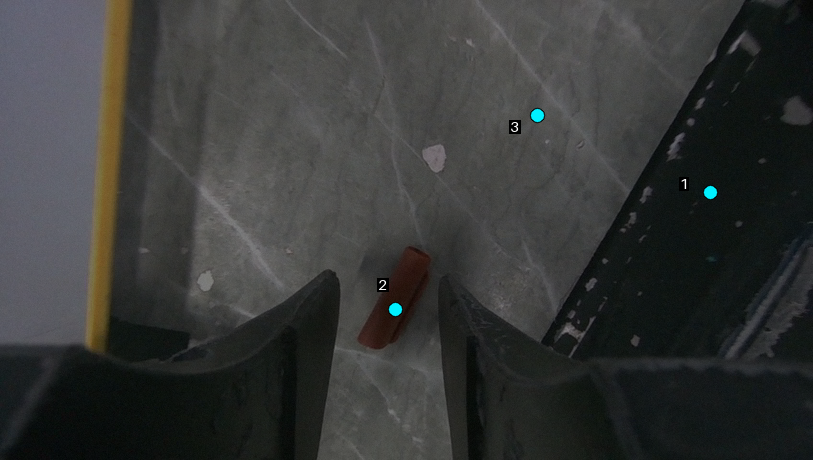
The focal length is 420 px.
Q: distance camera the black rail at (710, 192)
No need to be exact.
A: 15 cm
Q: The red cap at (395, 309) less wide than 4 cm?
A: yep
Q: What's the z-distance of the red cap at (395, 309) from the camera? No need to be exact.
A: 16 cm
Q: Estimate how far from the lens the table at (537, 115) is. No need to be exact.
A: 15 cm
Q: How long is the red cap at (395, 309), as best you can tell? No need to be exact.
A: 4 cm
